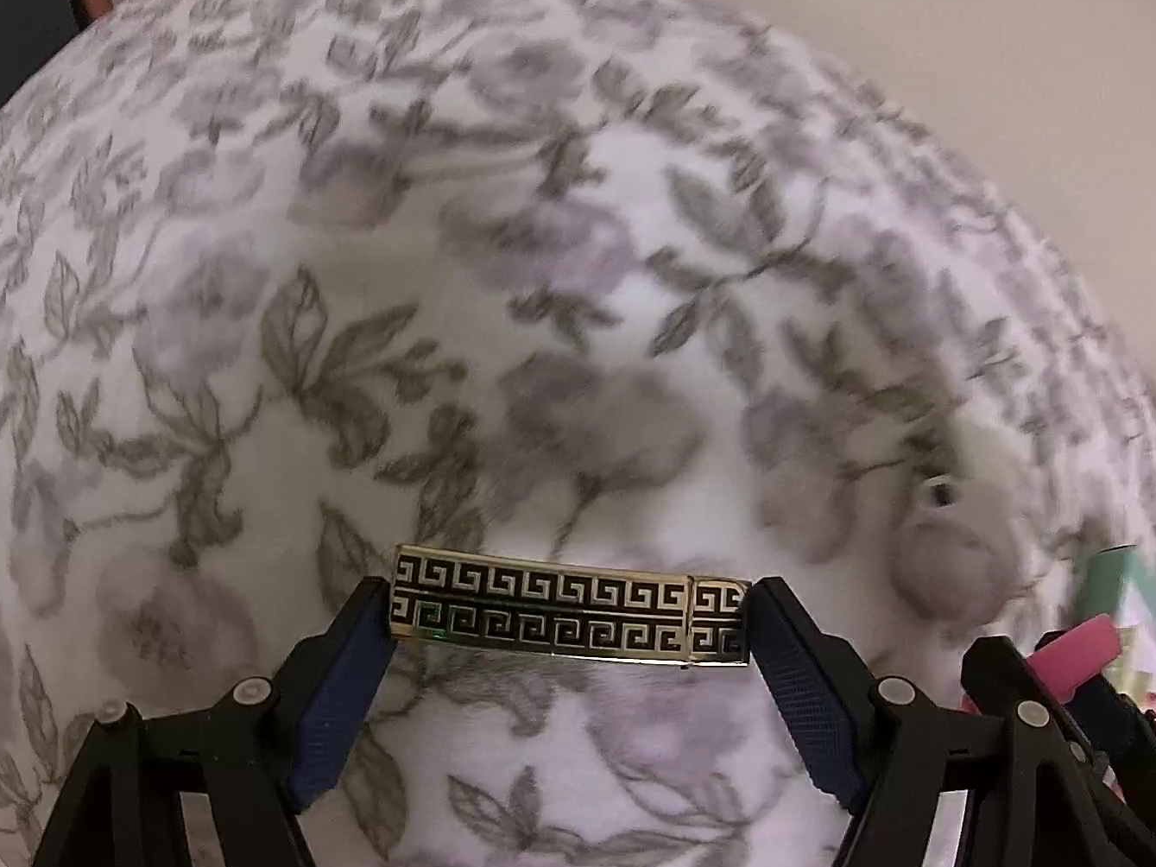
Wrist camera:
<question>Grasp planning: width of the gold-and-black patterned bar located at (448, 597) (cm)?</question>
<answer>about 1.9 centimeters</answer>
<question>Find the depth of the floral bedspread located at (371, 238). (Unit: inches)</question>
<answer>about 7.0 inches</answer>
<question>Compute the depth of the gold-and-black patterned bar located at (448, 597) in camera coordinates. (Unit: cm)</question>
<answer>about 10.6 centimeters</answer>
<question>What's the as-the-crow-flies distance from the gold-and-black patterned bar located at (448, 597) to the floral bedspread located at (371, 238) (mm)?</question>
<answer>about 140 millimeters</answer>
